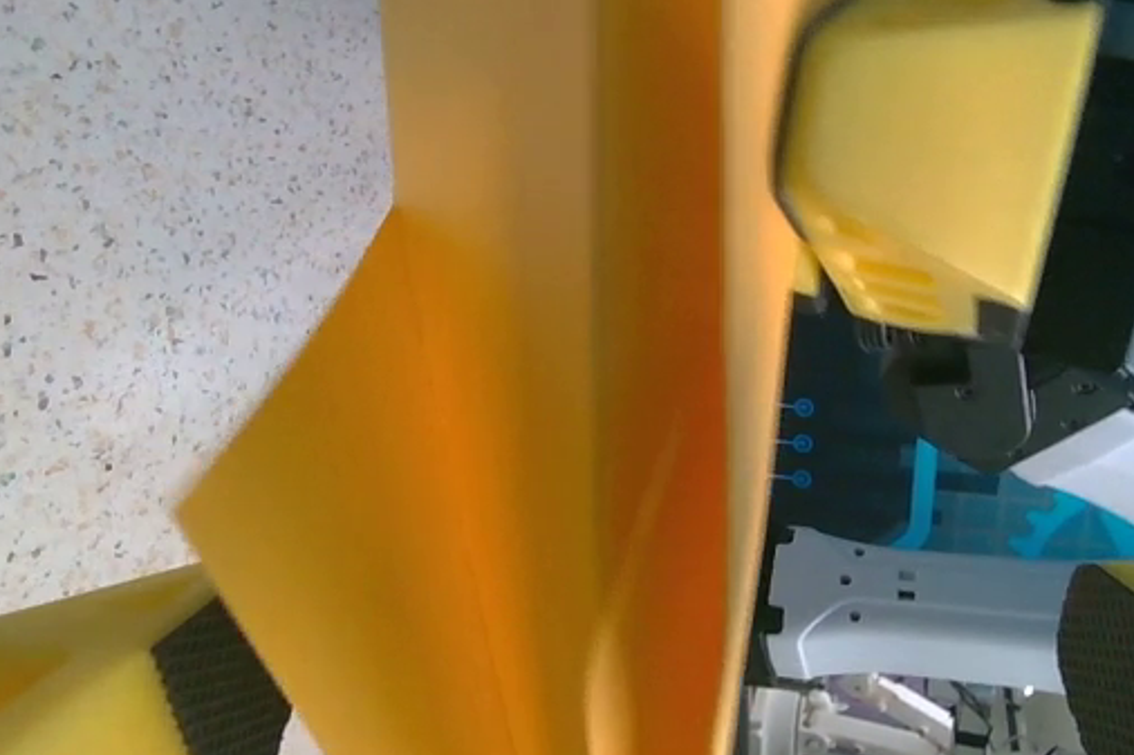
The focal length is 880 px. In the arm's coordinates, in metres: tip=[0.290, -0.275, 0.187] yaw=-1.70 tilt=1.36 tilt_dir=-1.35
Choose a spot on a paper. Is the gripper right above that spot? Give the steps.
Paper: at (581, 404)
Going straight down, the gripper lands: left of the picture
Error right in the picture ≈ -0.028 m (measured parallel to the ground, though from here the point appears right of the landing spot)
Error up in the picture ≈ 0.030 m
Picture right, in the arm's axes = (cos(yaw), sin(yaw)) = (cos(-1.70), sin(-1.70)) = (-0.129, -0.992)
Picture up, in the arm's axes = (-sin(yaw), cos(yaw)) = (0.992, -0.129)
Move = error right × picture right + error up × picture up = -0.028 × (-0.129, -0.992) + 0.030 × (0.992, -0.129) = (0.033, 0.024) m
New position = tip + move = (0.290, -0.275) + (0.033, 0.024) = (0.323, -0.251) m
Distance to move = √(0.033² + 0.024²) = 0.041 m
Lined up (within 0.02 m)? 0.041 ≥ 0.02, so no
